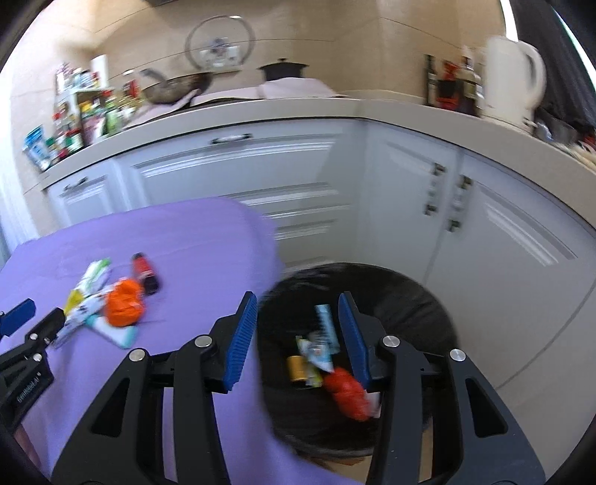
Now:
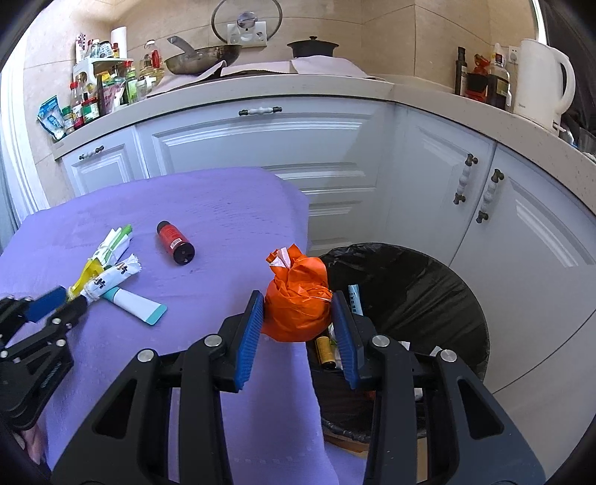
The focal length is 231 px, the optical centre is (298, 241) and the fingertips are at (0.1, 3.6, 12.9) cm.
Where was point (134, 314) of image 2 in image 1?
[112, 339]
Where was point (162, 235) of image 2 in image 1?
[136, 266]
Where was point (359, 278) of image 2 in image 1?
[325, 298]
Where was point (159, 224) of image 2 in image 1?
[134, 256]
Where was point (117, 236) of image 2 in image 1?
[97, 268]
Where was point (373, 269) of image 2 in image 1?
[338, 289]
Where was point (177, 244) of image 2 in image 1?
[147, 276]
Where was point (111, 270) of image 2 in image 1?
[92, 298]
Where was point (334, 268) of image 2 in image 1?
[299, 290]
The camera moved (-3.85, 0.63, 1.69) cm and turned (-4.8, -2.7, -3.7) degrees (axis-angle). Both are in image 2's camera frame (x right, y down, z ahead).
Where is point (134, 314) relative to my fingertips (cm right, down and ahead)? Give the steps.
Match in image 1: (112, 339)
Lens distortion: too large to triangulate
Estimated depth ≈ 14.8 cm
Right of the camera ≈ -13.5 cm
Down from the camera ≈ 6.1 cm
Offset = (right, down, depth) - fingertips = (-13.5, 6.1, 14.8) - (0.1, 3.6, 12.9) = (-13.6, 2.5, 1.9) cm
Is that point where the fingertips would close? no
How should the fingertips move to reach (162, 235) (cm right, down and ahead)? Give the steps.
Match in image 1: (136, 266)
Lens distortion: too large to triangulate
Estimated depth ≈ 21.4 cm
Right of the camera ≈ -14.4 cm
Down from the camera ≈ -0.7 cm
Offset = (right, down, depth) - fingertips = (-14.4, -0.7, 21.4) - (0.1, 3.6, 12.9) = (-14.5, -4.3, 8.5) cm
Is that point where the fingertips would close? no
